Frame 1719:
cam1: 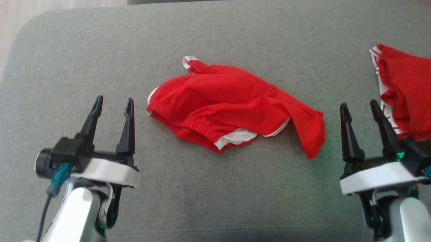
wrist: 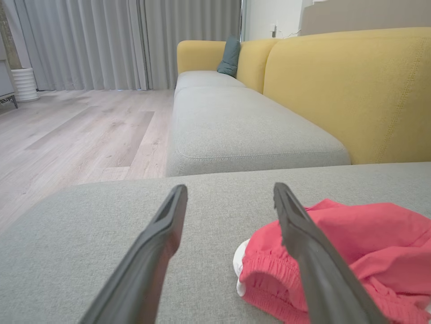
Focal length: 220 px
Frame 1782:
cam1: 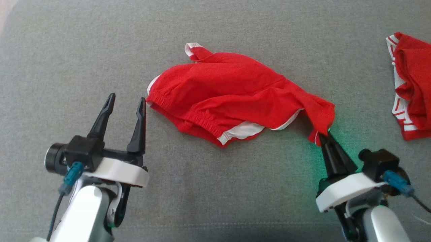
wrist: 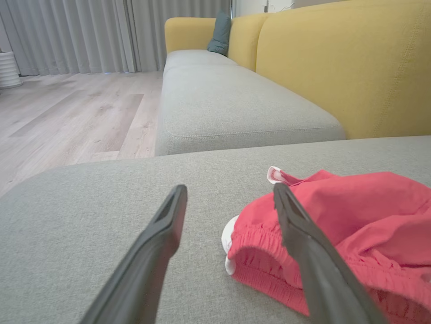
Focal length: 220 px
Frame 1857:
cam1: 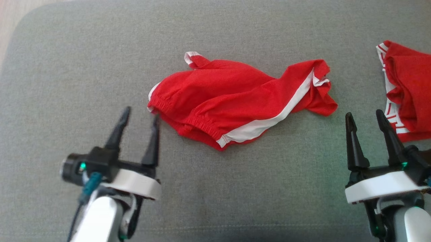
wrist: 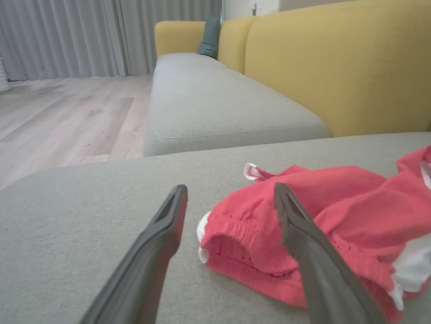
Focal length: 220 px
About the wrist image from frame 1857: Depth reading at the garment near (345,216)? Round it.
About 0.18m
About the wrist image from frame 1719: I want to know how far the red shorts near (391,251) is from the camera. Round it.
About 0.18m
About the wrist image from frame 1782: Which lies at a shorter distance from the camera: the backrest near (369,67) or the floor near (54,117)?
The backrest
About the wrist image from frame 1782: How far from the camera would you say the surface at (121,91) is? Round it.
About 2.38m
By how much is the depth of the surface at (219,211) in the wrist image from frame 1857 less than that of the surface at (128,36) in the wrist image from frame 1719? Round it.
3.04m
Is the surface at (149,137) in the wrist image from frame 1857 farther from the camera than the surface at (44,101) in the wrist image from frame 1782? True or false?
False
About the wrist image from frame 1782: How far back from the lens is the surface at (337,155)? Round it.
About 0.38m
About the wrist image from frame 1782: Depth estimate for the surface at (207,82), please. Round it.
About 0.94m
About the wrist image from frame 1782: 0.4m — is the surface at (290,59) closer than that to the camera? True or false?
False
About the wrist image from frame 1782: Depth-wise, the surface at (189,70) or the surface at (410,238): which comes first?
The surface at (410,238)
